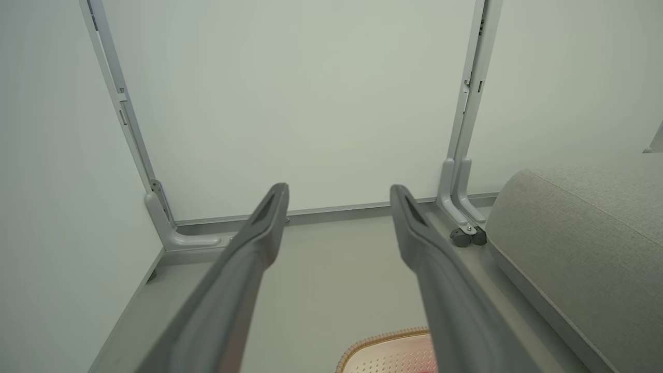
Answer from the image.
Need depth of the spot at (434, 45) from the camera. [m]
Depth: 0.710 metres.
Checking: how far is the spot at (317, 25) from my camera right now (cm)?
About 64.2 centimetres.
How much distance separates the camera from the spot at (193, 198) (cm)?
It's about 80.0 centimetres away.
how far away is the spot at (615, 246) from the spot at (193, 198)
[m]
Close to 0.998 metres.
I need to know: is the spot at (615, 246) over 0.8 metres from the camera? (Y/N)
N.
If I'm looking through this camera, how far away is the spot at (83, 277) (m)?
Estimated at 0.430 metres.
